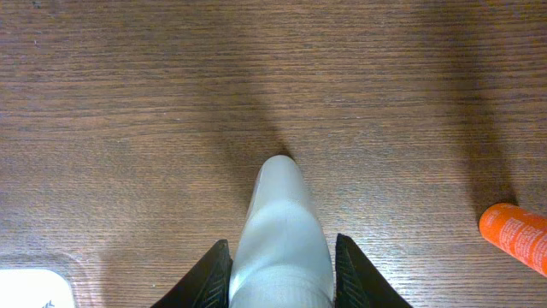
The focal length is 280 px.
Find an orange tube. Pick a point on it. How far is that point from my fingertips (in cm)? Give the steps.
Where the fingertips would meet: pixel (270, 255), depth ≈ 9.5 cm
Orange tube: pixel (514, 228), depth ≈ 15.5 cm
Forward = object depth − fingertip depth = 15.5 − 9.5 = 6.0 cm
Right of the fingertips ≈ 13.7 cm
Down from the fingertips ≈ 0.7 cm
Distance = √(forward² + right² + down²) = √(6.0² + 13.7² + 0.7²) = 15.0 cm
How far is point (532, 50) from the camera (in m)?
0.159
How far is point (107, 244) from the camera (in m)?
0.182
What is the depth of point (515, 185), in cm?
17.2
